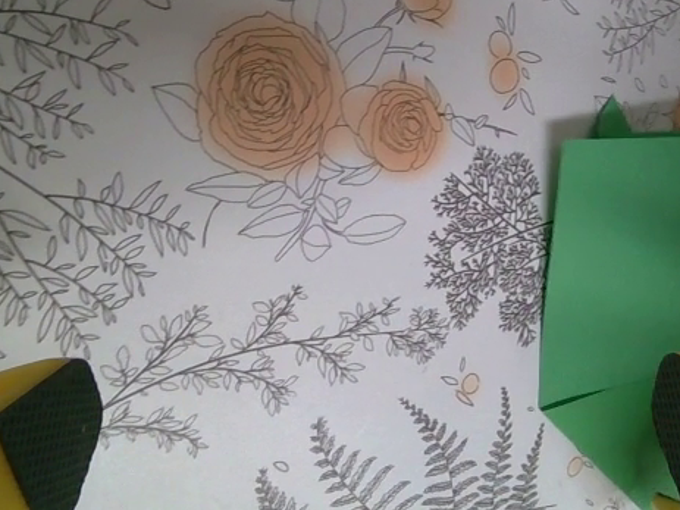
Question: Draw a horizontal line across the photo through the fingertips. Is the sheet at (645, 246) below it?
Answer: no

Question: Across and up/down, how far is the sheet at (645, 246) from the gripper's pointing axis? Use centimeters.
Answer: 10.8 cm to the right; 5.1 cm down

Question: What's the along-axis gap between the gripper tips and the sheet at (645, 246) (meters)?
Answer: 0.119 m

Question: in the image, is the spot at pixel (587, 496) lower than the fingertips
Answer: yes

